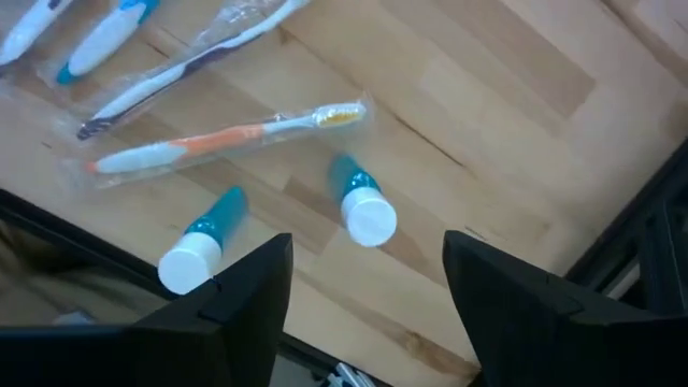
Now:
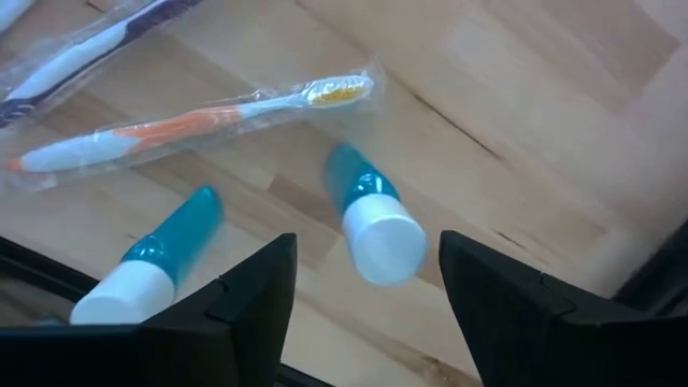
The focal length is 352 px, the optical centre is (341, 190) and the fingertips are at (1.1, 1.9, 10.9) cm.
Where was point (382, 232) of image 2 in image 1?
[366, 211]
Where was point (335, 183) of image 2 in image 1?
[336, 184]
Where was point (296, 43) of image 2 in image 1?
[308, 79]
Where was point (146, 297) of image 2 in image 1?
[209, 257]
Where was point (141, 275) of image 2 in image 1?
[203, 241]
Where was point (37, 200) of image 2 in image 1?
[104, 196]
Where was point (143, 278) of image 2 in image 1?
[205, 243]
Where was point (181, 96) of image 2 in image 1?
[220, 117]
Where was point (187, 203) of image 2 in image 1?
[222, 199]
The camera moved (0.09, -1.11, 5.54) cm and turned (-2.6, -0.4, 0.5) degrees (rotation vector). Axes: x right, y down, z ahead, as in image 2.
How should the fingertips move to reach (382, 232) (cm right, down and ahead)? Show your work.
Same point in image 1: (366, 211)
Lens distortion: small
Without the rotation = (366, 211) rotated by (2.6, 0.4, -0.5) degrees = (369, 195)
Disparity in y = 195 - 232 = -37 px
Pixels from centre = 195 - 190 = 5 px
Depth = (focal length × move down - pixels from centre × move ahead) / disparity = (352 × (-1.11) - 5 × 5.54) / (-37) = (-390.72 - 27.7) / (-37) = -418.42 / (-37) = 11.3 cm
Right of the camera = (x - centre x) × depth / focal length = (382 - 341) × 11.3 / 352 = 1.3 cm
Down from the camera = (y - centre y) × depth / focal length = (232 - 190) × 11.3 / 352 = 1.3 cm
Offset = (right, down, depth) - fingertips = (1.3, 1.3, 11.3) - (1.1, 1.9, 10.9) = (0.2, -0.6, 0.4) cm
Between the fingers? maybe
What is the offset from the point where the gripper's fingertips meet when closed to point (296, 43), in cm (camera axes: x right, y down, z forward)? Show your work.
Same point in image 1: (308, 79)
Lens distortion: small
Without the rotation = (308, 79) rotated by (2.6, 0.4, -0.5) degrees = (309, 62)
Disparity in y = 62 - 43 = 19 px
Pixels from centre = 62 - 190 = -128 px
Depth = (focal length × move down - pixels from centre × move ahead) / disparity = (352 × (-1.11) - (-128) × 5.54) / 19 = (-390.72 - (-709.12)) / 19 = 318.4 / 19 = 16.8 cm
Right of the camera = (x - centre x) × depth / focal length = (296 - 341) × 16.8 / 352 = -2.1 cm
Down from the camera = (y - centre y) × depth / focal length = (43 - 190) × 16.8 / 352 = -7.0 cm
Offset = (right, down, depth) - fingertips = (-2.1, -7.0, 16.8) - (1.1, 1.9, 10.9) = (-3.2, -8.9, 5.9) cm
Between the fingers? no
